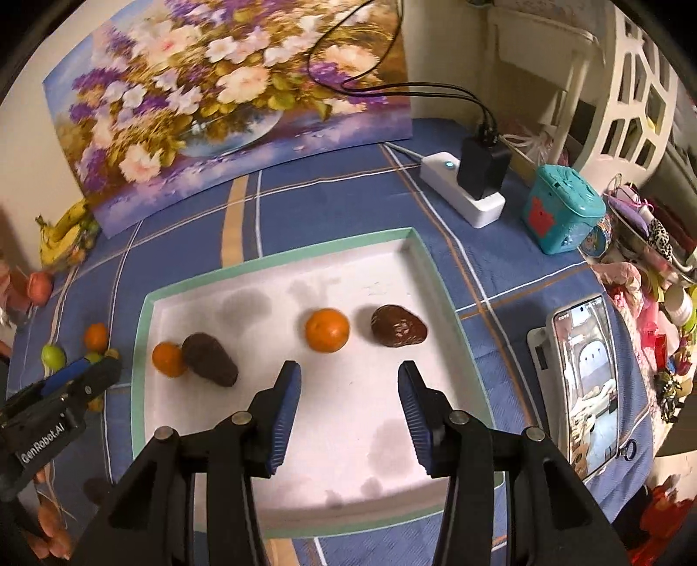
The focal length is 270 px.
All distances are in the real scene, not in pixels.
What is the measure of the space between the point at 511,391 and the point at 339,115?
0.41 meters

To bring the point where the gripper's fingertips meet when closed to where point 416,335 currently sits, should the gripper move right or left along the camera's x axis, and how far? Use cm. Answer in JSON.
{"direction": "right", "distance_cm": 5.1}

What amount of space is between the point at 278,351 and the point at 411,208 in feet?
0.70

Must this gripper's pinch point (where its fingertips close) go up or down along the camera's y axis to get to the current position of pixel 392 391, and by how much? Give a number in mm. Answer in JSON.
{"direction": "down", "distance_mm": 35}

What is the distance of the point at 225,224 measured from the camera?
300mm

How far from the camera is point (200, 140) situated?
30.0 centimetres

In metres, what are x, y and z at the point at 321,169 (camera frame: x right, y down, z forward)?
(-0.036, -0.182, 0.345)

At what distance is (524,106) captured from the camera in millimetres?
387

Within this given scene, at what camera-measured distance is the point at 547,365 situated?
0.608 ft

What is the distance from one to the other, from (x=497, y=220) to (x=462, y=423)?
0.932 ft

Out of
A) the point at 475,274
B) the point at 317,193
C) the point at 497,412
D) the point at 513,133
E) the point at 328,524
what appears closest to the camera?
the point at 328,524

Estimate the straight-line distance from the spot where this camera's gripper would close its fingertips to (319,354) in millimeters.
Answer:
91

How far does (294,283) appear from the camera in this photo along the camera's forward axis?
253mm

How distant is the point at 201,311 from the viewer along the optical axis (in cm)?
24.7

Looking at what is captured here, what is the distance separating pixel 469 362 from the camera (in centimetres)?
17.7

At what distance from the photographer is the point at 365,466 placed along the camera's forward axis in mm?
170

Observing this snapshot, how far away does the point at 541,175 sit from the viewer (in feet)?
0.69

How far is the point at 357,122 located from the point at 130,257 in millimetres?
403

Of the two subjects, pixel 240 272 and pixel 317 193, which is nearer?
pixel 240 272

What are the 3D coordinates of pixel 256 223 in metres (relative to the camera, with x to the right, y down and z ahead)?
(-0.106, -0.088, 0.293)

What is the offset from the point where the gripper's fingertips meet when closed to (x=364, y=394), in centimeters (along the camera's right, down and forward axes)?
(1.2, 3.8, 6.8)

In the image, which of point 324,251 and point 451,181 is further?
point 451,181

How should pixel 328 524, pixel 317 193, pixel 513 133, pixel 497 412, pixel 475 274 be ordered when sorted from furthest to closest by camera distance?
1. pixel 513 133
2. pixel 317 193
3. pixel 475 274
4. pixel 497 412
5. pixel 328 524

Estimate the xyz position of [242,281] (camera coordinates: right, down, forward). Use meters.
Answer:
(-0.104, -0.017, 0.251)

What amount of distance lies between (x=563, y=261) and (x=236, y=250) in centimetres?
38.2

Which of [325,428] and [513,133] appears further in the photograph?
[513,133]

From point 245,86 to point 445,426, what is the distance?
42.0cm
